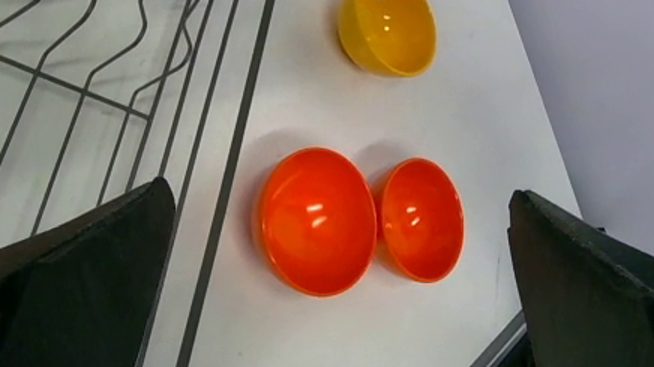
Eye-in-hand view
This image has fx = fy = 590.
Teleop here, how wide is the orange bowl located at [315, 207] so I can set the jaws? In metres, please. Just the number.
0.10

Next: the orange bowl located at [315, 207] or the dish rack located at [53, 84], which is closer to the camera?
dish rack

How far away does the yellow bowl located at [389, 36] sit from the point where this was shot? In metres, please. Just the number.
0.61

